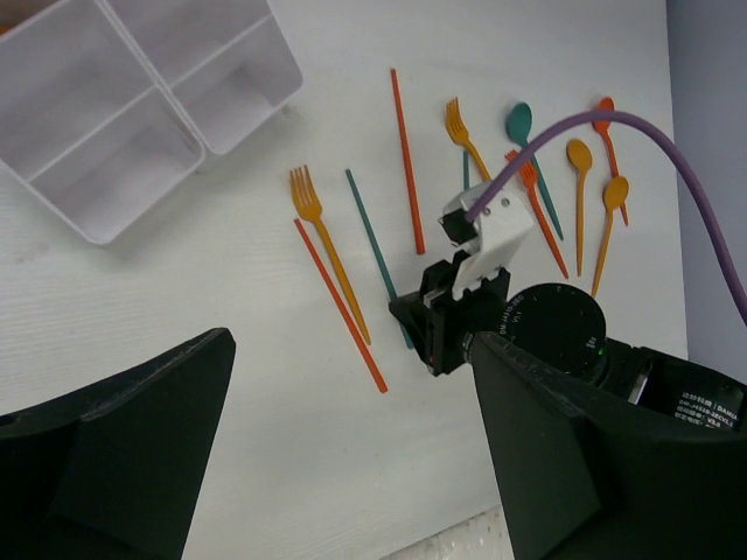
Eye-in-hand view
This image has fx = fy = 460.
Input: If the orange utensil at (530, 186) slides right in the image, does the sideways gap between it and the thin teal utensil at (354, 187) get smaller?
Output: no
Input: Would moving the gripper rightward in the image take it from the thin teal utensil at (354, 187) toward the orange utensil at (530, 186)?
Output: yes
